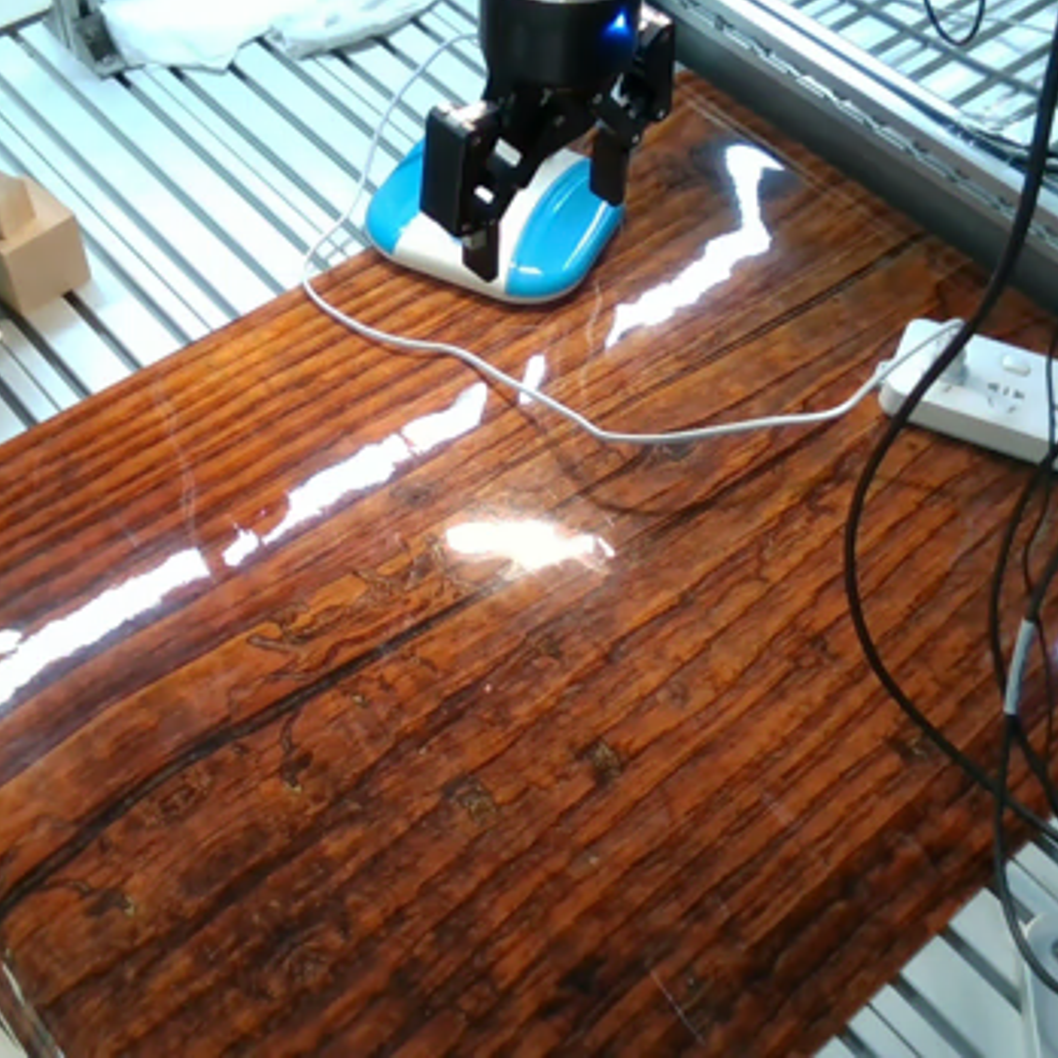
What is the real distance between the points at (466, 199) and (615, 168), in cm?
11.5
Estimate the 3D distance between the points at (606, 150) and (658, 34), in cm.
7.3
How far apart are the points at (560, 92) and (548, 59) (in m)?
0.042
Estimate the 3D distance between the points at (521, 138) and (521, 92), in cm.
2.7
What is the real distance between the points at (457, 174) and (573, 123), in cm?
7.4
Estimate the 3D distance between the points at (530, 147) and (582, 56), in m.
0.056
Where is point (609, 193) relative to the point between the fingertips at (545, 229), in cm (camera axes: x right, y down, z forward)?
3.5, -2.2, 1.3
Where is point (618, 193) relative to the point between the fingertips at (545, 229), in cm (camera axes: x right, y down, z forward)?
3.9, -2.1, 0.7
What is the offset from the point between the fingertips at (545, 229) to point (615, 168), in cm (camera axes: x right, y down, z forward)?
3.7, -3.2, -0.2
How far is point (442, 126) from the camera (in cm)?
64.1
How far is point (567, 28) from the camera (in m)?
0.610
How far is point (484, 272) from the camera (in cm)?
71.7
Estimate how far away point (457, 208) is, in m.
0.663
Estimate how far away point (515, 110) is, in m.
0.650
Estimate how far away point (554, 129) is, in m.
0.664
